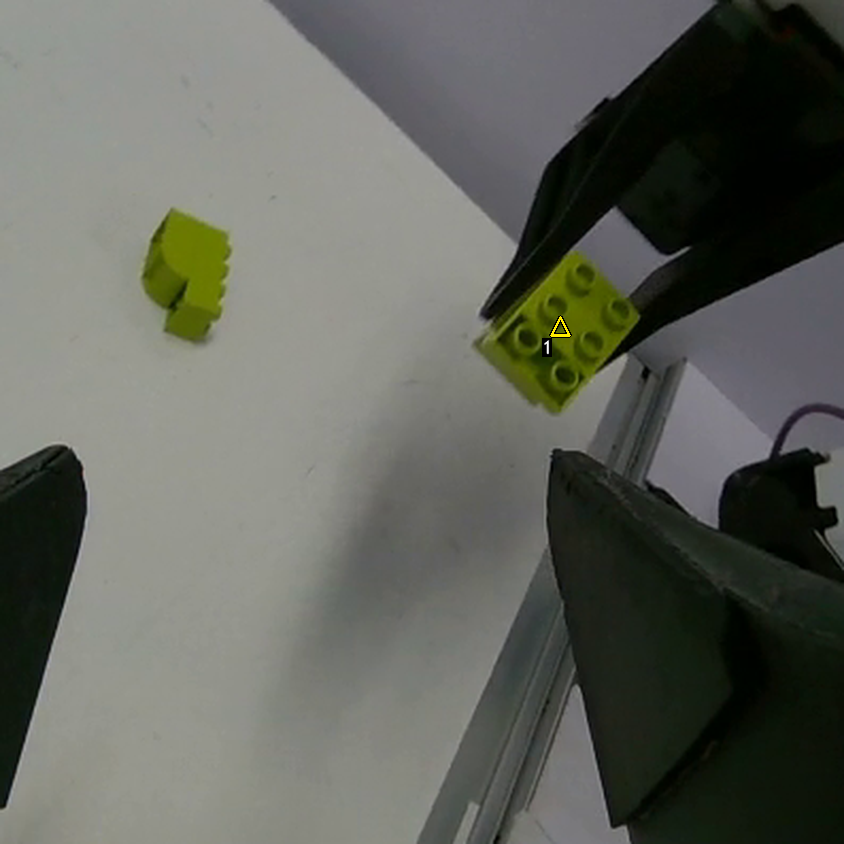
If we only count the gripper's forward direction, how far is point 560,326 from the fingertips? About 10.2 cm, forward only.
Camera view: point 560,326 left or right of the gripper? Right, as far as I can tell.
